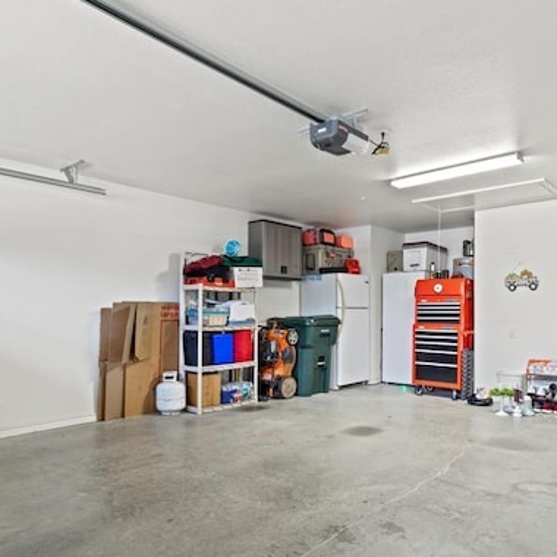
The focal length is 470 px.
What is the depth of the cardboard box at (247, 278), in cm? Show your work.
Edges: (232, 277), (263, 277)
Actual span ≈ 39.1 cm
Apparent span = 263 - 232 = 31 px
Depth = focal length · actual span / apparent span = 470 · 39.1 / 31 = 592.8 cm
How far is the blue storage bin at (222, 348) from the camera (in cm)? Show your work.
Edges: (222, 332), (222, 364)
Actual span ≈ 39.5 cm
Apparent span = 364 - 332 = 32 px
Depth = focal length · actual span / apparent span = 470 · 39.5 / 32 = 580.2 cm
